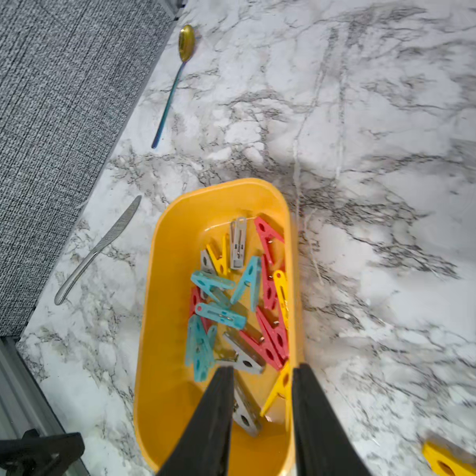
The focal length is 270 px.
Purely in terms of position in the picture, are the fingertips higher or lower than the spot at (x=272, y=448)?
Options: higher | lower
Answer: higher
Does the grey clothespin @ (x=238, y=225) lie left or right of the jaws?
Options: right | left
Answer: left
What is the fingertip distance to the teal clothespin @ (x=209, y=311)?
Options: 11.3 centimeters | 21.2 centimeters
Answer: 21.2 centimeters
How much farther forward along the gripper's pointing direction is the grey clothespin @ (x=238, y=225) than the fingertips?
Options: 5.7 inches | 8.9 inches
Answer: 8.9 inches
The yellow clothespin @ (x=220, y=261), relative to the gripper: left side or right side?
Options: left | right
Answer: left
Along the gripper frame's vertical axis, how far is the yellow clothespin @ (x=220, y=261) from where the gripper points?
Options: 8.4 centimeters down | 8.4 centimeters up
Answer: 8.4 centimeters down
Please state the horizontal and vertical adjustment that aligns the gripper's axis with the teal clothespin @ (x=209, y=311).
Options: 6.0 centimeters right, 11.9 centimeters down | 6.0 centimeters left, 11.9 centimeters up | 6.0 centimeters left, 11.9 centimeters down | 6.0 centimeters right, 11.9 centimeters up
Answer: 6.0 centimeters left, 11.9 centimeters down
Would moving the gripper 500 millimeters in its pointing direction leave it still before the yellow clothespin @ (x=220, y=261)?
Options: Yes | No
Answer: No
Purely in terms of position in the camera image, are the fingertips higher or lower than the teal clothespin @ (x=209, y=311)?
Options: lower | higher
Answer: lower
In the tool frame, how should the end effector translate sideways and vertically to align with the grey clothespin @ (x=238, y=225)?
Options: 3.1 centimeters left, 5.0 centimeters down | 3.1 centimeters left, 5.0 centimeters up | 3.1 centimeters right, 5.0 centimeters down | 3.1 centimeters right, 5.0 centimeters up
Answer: 3.1 centimeters left, 5.0 centimeters down
